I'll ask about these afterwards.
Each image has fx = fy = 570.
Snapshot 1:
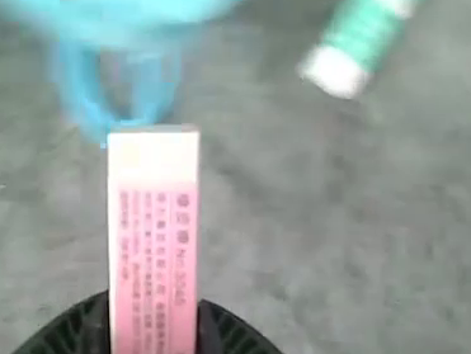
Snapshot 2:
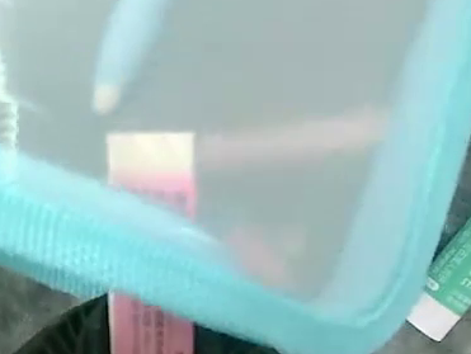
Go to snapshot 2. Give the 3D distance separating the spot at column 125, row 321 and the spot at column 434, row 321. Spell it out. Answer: Fourteen centimetres.
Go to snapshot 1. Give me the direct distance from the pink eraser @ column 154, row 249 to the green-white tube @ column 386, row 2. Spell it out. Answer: Fifteen centimetres.
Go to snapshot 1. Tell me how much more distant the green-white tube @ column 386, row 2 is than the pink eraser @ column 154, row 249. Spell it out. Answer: Eleven centimetres.
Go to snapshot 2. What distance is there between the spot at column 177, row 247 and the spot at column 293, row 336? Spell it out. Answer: Four centimetres.
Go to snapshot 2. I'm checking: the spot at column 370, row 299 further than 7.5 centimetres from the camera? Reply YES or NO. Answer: YES.
